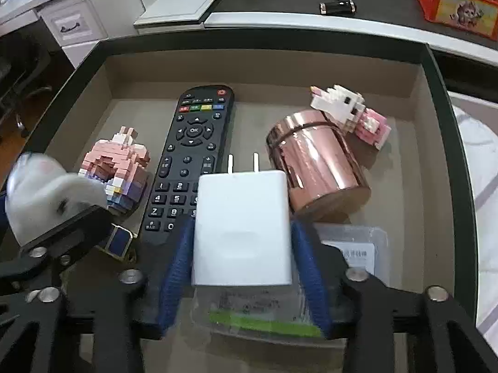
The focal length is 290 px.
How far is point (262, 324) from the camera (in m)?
0.107
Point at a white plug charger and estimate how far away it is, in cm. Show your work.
Pixel: (242, 219)
Edges: (196, 219), (289, 218)
Apparent size = √((289 − 196)² + (219 − 218)²) = 93 px
True size ≈ 3.8 cm
Distance from the camera = focal length × true size / apparent size = 290 × 3.8 / 93 = 11.8 cm
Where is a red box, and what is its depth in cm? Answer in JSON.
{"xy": [455, 15], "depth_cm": 71.6}
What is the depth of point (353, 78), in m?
0.202
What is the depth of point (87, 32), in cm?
87.6
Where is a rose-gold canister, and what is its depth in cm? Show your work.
Pixel: (306, 146)
Edges: (294, 113), (335, 210)
Apparent size = √((335 − 294)² + (210 − 113)²) = 105 px
True size ≈ 5.6 cm
Distance from the camera = focal length × true size / apparent size = 290 × 5.6 / 105 = 15.5 cm
